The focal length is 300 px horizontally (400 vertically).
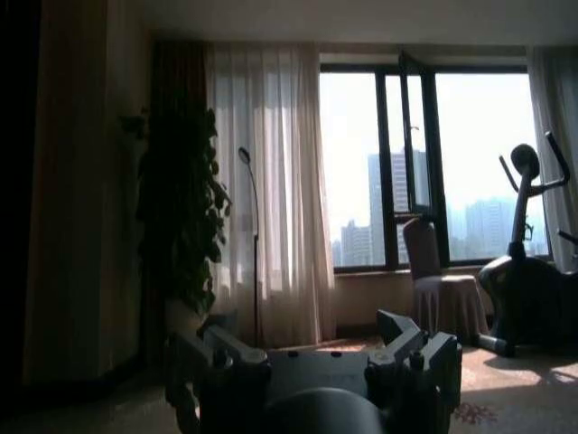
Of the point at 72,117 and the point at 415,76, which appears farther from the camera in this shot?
the point at 415,76

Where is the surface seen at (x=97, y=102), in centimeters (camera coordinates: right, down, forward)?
(-132.9, -60.5, 199.9)

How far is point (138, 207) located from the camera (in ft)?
6.921

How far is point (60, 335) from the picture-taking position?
6.075 ft

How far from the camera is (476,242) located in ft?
11.097

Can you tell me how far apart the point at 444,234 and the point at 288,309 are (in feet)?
6.293

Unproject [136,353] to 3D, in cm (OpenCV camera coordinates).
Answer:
(-128.3, 82.1, 241.4)

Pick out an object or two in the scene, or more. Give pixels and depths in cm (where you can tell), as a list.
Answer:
- exercise bike (528, 272): 235.6 cm
- plant (181, 208): 214.1 cm
- floor lamp (256, 271): 279.2 cm
- curtained window (424, 173)

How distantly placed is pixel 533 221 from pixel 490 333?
1.652 metres

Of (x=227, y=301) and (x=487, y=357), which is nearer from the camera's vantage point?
(x=487, y=357)

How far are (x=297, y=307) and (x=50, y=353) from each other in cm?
188.8

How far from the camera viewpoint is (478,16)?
2859 millimetres

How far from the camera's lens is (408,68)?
340.9cm

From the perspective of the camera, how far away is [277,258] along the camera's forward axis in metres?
2.976

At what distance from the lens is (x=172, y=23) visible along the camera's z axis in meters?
2.790

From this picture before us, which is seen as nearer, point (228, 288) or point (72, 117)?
point (72, 117)

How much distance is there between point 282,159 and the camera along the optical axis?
308.9 centimetres

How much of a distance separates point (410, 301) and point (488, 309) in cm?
69.5
